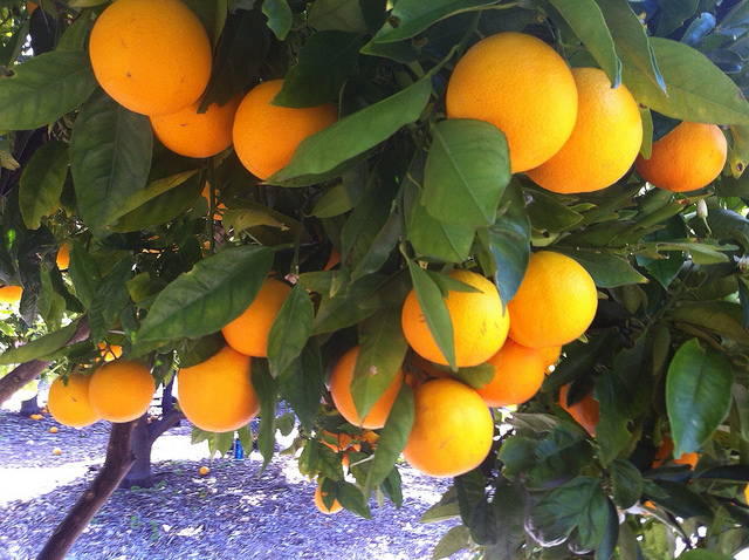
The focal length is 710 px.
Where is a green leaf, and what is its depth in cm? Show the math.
Location: (356, 132)
Endpoints: (268, 182), (431, 89)
Size in pixels = √((431 - 268)² + (182 - 89)²) = 188 px
Actual size ≈ 10.3 cm
Depth = focal length × actual size / size in pixels = 710 × 10.3 / 188 = 38.9 cm
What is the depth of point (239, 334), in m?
0.575
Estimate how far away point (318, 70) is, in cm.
46.1
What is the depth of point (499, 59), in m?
0.413
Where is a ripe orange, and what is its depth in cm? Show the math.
Location: (516, 95)
Endpoints: (468, 49), (564, 142)
Size in pixels = √((564 - 468)² + (142 - 49)²) = 134 px
Actual size ≈ 7.8 cm
Depth = focal length × actual size / size in pixels = 710 × 7.8 / 134 = 41.3 cm
